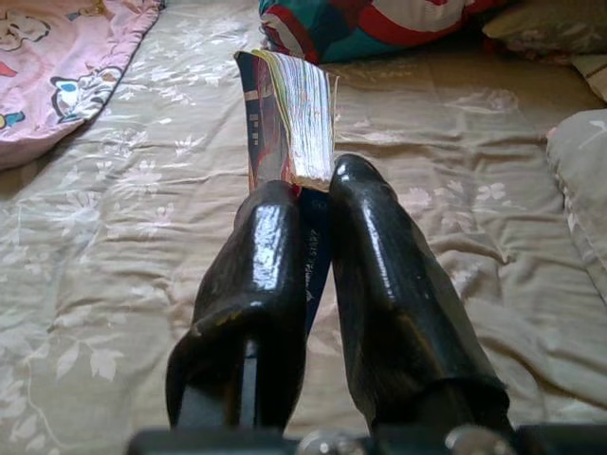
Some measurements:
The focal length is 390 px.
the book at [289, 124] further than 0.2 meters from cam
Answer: Nope
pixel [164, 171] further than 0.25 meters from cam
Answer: Yep
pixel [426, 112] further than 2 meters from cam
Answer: Nope
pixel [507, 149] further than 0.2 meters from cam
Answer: Yep
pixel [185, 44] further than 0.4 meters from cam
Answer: Yep
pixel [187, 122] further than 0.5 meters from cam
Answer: Yep
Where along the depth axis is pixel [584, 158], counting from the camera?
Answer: Maybe 0.51 meters.
